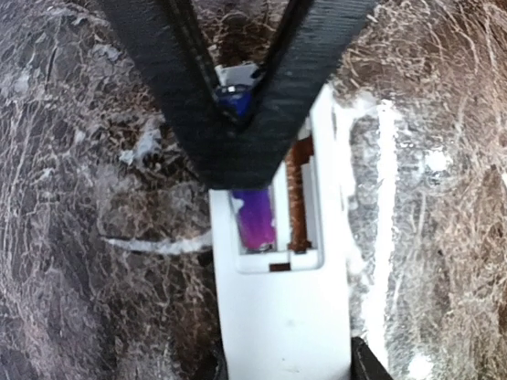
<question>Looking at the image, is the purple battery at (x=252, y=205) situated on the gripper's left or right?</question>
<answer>left</answer>
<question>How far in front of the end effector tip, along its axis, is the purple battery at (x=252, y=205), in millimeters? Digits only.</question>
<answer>7</answer>
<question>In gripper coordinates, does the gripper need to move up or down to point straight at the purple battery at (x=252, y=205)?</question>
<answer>up</answer>
